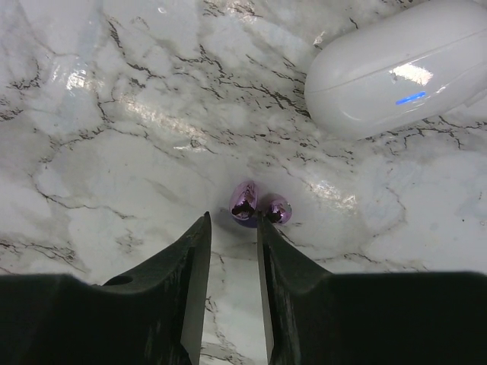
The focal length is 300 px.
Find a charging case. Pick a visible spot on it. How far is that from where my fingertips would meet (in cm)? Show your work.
Where the fingertips would meet: pixel (233, 223), depth ≈ 14.9 cm
Charging case: pixel (403, 70), depth ≈ 10.1 cm
Forward = object depth − fingertip depth = 10.1 − 14.9 = -4.8 cm
Right of the fingertips ≈ 6.0 cm
Down from the fingertips ≈ -5.9 cm
Total distance = √(forward² + right² + down²) = √((-4.8)² + 6.0² + (-5.9)²) = 9.7 cm
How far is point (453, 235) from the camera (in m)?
0.151
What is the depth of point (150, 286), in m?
0.068
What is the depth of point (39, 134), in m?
0.149
